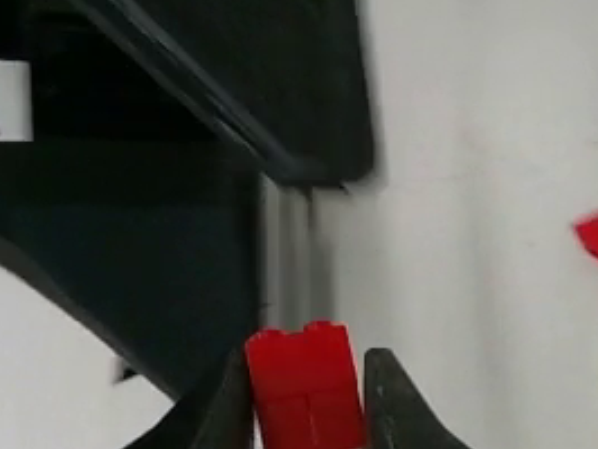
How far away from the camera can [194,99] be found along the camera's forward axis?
11.8 cm

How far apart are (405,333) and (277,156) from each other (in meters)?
0.36

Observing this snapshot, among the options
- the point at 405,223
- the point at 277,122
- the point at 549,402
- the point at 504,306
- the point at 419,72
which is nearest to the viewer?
the point at 277,122

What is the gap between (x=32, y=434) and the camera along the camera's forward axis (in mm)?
587

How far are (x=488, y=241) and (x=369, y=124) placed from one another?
36.0cm

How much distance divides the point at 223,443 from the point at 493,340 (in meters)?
0.34

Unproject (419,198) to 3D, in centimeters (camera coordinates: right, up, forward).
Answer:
(6.9, 1.5, 50.6)

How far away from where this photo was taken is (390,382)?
0.12 metres

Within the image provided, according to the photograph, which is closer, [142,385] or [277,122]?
[277,122]

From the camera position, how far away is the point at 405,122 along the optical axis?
1.771 ft

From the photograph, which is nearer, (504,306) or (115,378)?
(504,306)

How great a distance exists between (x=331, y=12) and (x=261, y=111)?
0.02m

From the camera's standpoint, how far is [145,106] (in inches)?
8.72

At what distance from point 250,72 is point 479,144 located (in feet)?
1.31

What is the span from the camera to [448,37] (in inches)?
21.86

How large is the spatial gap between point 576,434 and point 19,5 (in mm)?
301

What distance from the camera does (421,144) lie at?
524 millimetres

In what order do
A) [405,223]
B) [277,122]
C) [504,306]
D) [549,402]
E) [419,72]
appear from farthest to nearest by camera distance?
[419,72]
[405,223]
[504,306]
[549,402]
[277,122]

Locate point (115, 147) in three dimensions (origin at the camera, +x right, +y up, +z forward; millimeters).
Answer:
(-46, 19, 227)

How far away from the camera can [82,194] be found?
0.22m

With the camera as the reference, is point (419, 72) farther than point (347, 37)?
Yes

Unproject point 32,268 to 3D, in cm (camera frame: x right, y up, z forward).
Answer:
(-6.1, -1.0, 20.6)

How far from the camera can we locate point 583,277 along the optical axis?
0.42 m
